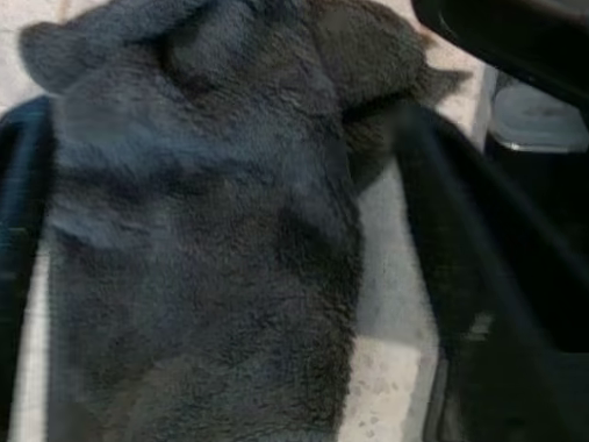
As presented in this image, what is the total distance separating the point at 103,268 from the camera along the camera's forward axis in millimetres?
244

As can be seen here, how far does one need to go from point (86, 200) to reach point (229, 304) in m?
0.063

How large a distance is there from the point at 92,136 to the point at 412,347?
119 mm

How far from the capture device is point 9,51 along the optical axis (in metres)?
0.313

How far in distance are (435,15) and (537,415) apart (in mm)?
136

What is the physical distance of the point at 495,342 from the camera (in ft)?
0.316

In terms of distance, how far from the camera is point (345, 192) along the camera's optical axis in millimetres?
244

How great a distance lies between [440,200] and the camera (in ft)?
0.366

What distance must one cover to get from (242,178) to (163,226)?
30 mm

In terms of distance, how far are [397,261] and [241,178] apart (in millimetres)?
57

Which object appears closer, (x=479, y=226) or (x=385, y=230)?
(x=479, y=226)

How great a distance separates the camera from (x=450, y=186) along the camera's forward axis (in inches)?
4.36

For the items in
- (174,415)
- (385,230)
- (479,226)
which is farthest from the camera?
(385,230)

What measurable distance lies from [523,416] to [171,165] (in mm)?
173

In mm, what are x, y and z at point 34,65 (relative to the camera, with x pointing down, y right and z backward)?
(-55, -91, -252)

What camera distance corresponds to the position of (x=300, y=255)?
0.236 m

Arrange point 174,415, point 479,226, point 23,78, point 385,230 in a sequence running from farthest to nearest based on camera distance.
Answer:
point 23,78 → point 385,230 → point 174,415 → point 479,226

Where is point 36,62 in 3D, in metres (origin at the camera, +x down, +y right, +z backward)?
(-0.056, -0.090, -0.251)

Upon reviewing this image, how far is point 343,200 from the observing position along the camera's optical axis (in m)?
0.243

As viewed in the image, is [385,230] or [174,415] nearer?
[174,415]

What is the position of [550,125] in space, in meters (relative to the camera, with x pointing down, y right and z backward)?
(-0.030, 0.077, -0.247)

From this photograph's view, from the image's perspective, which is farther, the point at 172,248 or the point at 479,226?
the point at 172,248

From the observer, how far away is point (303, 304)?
228 mm
